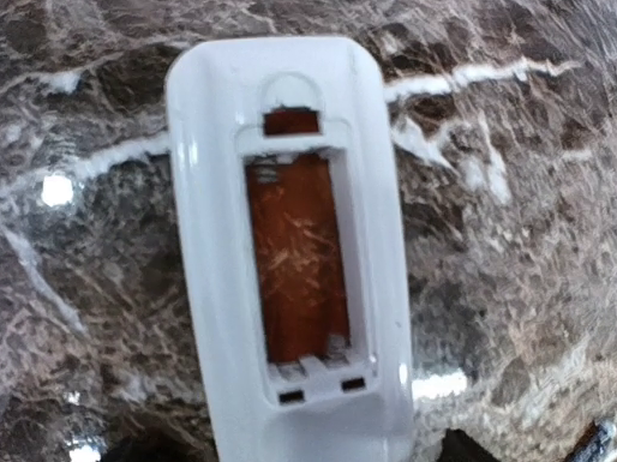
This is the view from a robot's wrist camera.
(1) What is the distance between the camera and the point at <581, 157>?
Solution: approximately 12.5 centimeters
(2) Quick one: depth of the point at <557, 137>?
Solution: approximately 12.2 centimeters
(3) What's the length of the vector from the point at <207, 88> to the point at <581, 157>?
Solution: approximately 12.8 centimeters
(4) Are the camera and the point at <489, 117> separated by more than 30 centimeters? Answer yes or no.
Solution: no
